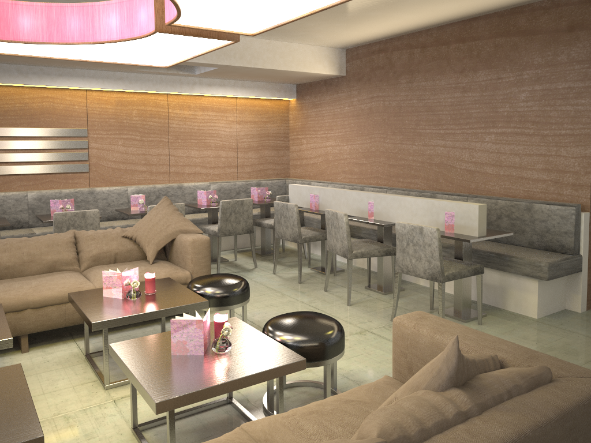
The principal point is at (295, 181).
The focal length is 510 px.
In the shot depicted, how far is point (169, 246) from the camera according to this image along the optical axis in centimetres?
416

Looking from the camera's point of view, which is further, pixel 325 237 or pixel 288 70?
pixel 288 70

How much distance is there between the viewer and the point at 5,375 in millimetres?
2049

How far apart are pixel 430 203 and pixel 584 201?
120 cm

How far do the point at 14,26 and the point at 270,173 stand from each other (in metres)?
4.73

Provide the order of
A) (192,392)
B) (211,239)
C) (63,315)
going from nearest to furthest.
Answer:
(192,392) → (63,315) → (211,239)

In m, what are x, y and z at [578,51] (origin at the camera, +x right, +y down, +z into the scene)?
(2.21, -1.02, 3.99)

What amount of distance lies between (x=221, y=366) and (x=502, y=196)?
3.24 meters

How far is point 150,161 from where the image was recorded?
633 centimetres

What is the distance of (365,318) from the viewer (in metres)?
3.89

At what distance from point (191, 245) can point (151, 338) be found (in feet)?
4.82

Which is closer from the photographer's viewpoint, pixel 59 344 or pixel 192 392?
pixel 192 392

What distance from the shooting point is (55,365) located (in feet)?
10.1

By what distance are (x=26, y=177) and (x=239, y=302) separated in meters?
3.54

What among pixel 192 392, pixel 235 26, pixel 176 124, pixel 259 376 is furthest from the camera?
pixel 176 124

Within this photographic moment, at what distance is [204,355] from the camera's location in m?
2.23

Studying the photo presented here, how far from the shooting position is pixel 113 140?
6064 mm

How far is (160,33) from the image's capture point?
8.66ft

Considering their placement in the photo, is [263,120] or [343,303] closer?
[343,303]

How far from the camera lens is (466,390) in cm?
140

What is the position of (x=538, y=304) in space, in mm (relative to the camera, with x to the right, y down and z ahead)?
(1838, 929, 3855)

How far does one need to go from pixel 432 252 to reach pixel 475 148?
1.72 m

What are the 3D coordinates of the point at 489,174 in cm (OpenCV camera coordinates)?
(179, -6, 470)
